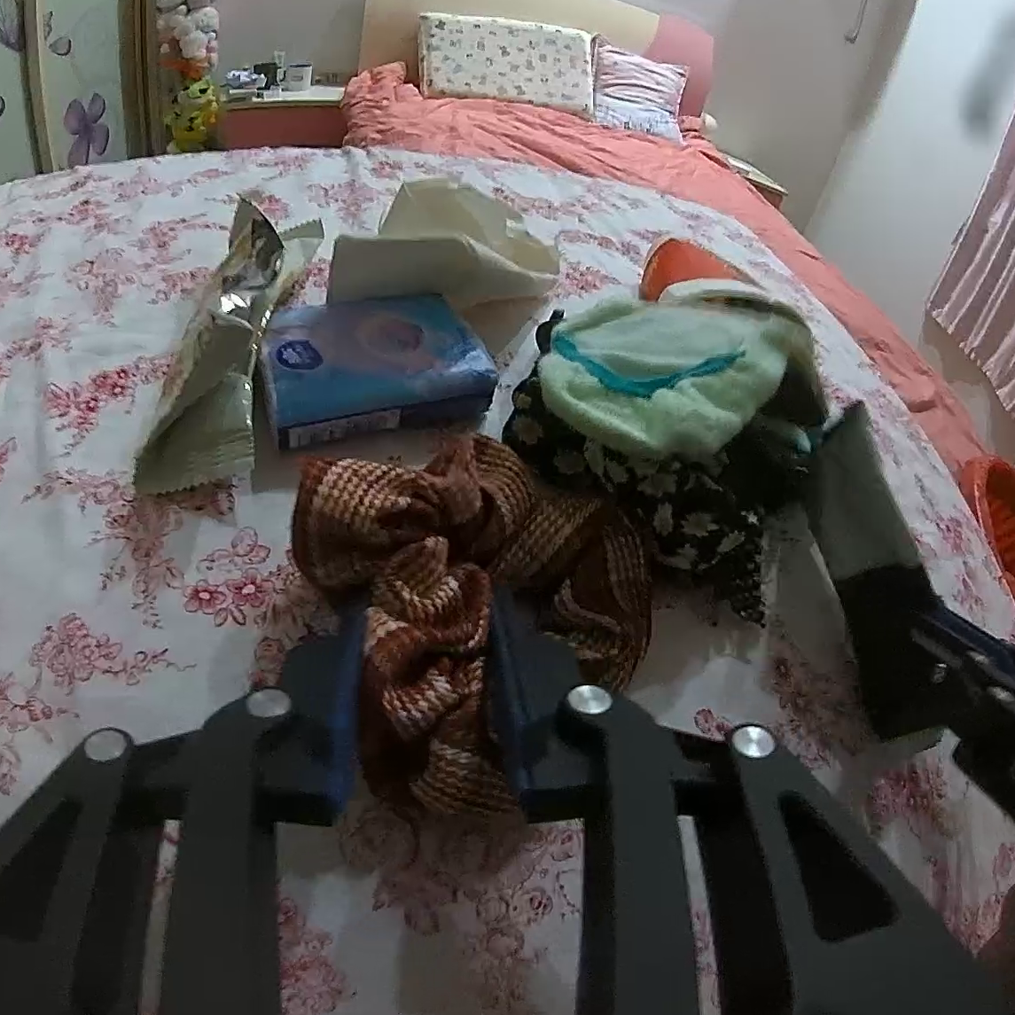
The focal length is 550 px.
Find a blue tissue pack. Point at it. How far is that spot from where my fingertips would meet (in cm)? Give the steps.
Where the fingertips would meet: at (428, 613), depth ≈ 13.1 cm
Blue tissue pack: at (367, 364), depth ≈ 16.6 cm
Ahead = object depth - fingertip depth = 16.6 - 13.1 = 3.5 cm
Right of the fingertips ≈ -1.9 cm
Down from the fingertips ≈ -6.8 cm
Straight-line distance = sqrt(ahead^2 + right^2 + down^2) = sqrt(3.5^2 + (-1.9)^2 + (-6.8)^2) = 7.9 cm
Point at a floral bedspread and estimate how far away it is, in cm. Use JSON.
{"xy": [61, 593], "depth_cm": 12.3}
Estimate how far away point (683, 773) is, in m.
0.062
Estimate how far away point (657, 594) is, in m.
0.151
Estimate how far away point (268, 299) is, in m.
0.164
